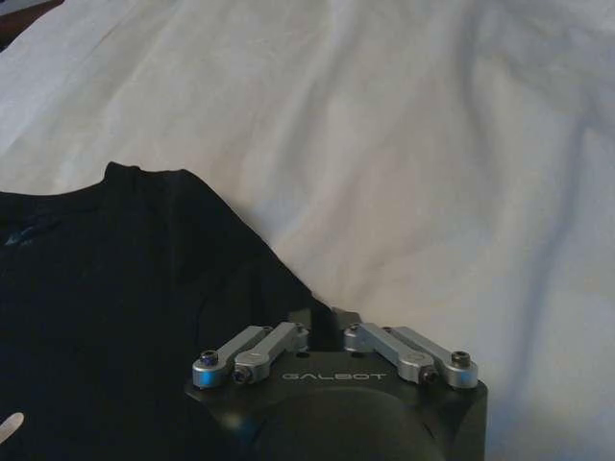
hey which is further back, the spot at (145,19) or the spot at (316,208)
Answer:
spot at (145,19)
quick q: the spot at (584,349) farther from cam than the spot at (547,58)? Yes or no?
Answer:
no
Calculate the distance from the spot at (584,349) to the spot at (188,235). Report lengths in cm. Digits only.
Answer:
23.9
